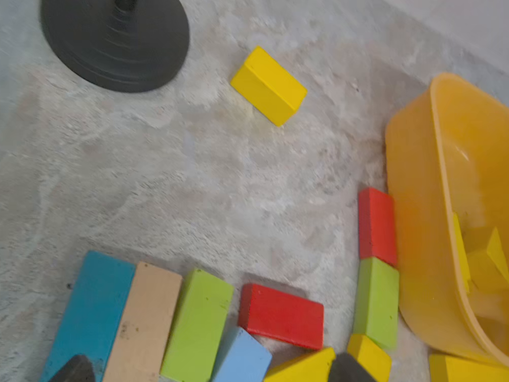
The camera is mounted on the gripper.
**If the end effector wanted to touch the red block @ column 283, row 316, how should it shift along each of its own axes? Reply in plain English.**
You'd move 4.5 cm right, 9.0 cm down and 9.4 cm forward.

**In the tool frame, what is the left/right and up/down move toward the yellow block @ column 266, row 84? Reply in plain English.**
4.1 cm right and 2.3 cm up.

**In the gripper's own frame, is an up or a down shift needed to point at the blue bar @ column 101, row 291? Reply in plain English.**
To aim directly at the blue bar @ column 101, row 291, the end effector must shift, in its own frame, down.

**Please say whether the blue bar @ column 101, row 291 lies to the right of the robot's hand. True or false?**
false

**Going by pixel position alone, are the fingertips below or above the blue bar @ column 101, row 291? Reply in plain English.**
In the shot, the fingertips are below the blue bar @ column 101, row 291.

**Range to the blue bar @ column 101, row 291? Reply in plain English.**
I'd say 18.3 cm.

